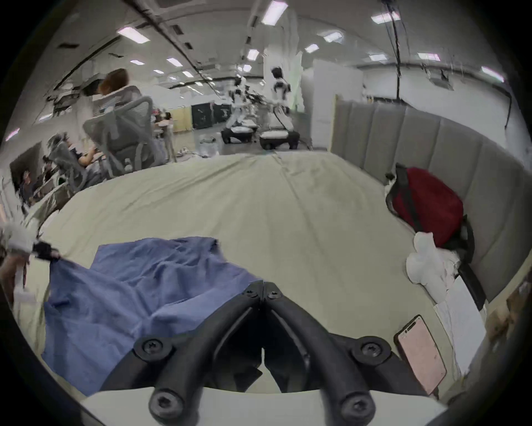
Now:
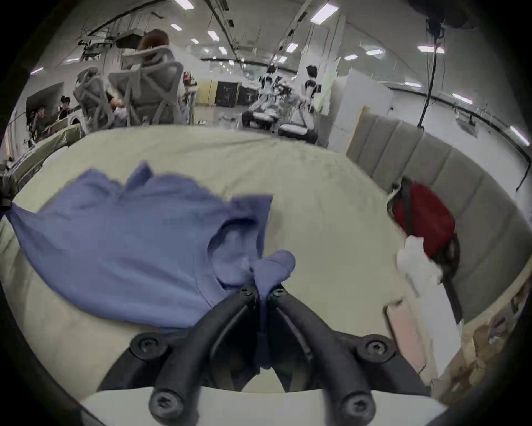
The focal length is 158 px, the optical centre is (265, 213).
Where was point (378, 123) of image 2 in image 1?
[355, 108]
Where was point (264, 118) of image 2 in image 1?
[243, 131]
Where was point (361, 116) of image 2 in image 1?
[336, 105]
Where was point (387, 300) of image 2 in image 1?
[399, 319]
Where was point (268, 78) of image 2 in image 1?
[237, 91]
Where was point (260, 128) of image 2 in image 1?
[241, 142]
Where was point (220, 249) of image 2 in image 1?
hidden
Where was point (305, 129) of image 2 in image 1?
[285, 132]
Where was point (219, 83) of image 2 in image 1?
[193, 107]
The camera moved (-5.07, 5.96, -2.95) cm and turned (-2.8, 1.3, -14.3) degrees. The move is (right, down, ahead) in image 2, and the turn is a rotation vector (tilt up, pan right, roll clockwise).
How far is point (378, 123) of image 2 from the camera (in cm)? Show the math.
In image 1: (355, 108)
Lens distortion: too large to triangulate
Estimated depth ≈ 59.8 cm
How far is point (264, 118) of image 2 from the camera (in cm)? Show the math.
In image 1: (243, 131)
Lens distortion: too large to triangulate
Estimated depth ≈ 300.7 cm
